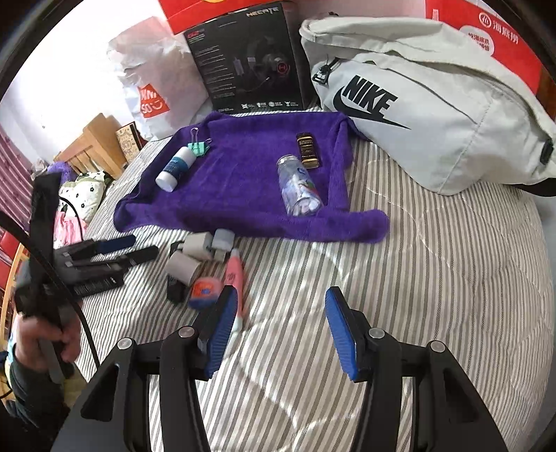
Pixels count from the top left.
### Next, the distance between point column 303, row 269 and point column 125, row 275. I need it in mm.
257 mm

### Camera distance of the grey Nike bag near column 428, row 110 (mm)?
159 mm

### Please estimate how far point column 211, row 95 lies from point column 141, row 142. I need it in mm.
527 mm

